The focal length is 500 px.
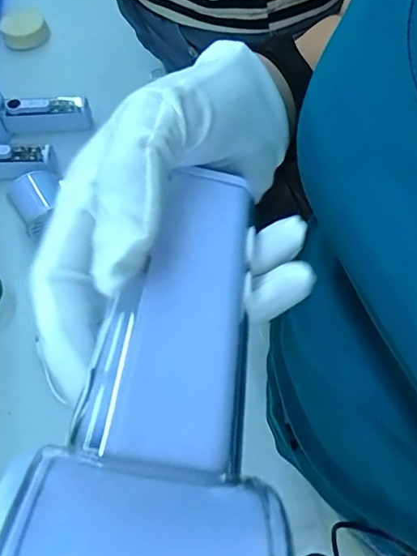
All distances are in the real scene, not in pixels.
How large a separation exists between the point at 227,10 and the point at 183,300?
352 mm

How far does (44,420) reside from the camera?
519 millimetres

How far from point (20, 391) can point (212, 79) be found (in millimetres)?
435

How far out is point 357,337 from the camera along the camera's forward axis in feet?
0.752

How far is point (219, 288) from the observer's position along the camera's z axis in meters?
0.151

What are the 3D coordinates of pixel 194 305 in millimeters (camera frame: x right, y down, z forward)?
(-3, 6, 144)

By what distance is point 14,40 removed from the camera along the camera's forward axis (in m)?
0.729

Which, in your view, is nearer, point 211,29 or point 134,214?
point 134,214

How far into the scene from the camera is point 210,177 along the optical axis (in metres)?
0.173

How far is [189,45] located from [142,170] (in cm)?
36.8

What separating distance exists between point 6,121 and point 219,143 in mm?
549

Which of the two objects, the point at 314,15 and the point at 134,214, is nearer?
the point at 134,214

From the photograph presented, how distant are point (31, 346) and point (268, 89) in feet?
1.372

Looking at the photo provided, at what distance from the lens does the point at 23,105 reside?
0.624 metres

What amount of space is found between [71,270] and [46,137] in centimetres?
55.7

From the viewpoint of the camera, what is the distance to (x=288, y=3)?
392 mm

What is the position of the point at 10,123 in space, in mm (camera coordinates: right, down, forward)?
(-243, -198, 635)

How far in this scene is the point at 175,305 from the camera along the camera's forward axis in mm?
142

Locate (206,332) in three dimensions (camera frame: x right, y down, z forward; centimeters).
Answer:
(0.0, 1.4, 14.2)

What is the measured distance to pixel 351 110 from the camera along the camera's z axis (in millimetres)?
188
